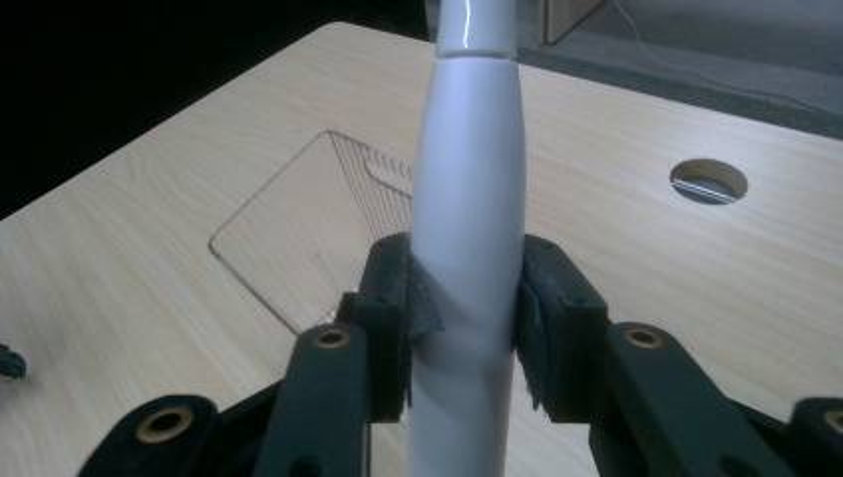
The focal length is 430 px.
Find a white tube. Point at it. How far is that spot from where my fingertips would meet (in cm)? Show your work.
Where the fingertips would meet: at (454, 263), depth ~ 11.2 cm
White tube: at (466, 237), depth ~ 8.4 cm
Forward = object depth - fingertip depth = 8.4 - 11.2 = -2.8 cm
Right of the fingertips ~ 0.0 cm
Down from the fingertips ~ -0.7 cm
Straight-line distance = sqrt(forward**2 + right**2 + down**2) = sqrt((-2.8)**2 + 0.0**2 + (-0.7)**2) = 2.9 cm
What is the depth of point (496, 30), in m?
0.082
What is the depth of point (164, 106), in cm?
60.6
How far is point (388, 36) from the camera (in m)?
0.568
